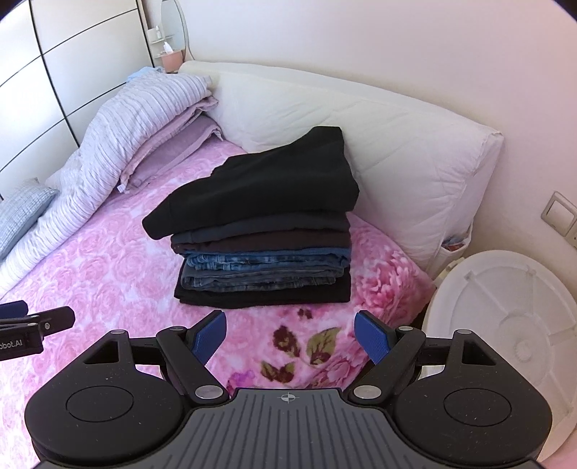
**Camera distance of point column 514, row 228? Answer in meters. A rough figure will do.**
0.46 meters from the camera.

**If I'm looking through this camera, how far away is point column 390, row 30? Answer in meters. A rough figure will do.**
0.44 meters, roughly.

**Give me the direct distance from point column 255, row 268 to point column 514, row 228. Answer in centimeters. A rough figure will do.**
58 centimeters or so.

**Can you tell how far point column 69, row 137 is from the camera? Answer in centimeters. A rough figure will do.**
It's about 143 centimeters away.

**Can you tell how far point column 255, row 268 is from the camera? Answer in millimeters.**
459 millimeters.

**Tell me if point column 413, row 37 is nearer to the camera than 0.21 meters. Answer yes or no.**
no

